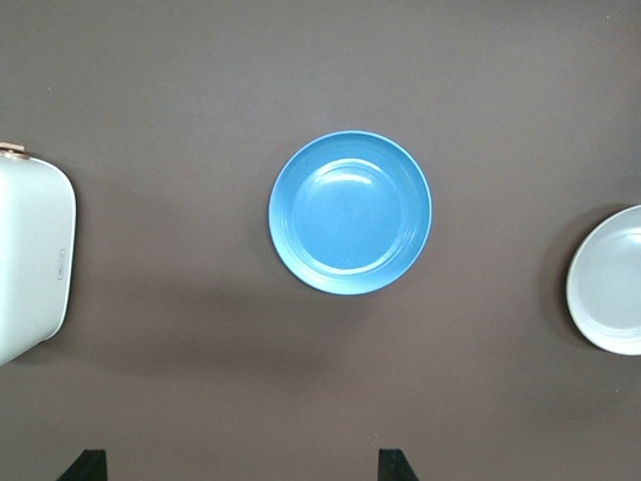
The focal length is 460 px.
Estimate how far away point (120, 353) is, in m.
0.623
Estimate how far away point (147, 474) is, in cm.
66.1
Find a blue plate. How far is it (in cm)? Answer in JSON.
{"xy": [352, 203], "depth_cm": 57.8}
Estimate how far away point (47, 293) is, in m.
0.535
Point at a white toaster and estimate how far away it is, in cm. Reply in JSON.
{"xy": [4, 197], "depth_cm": 43.1}
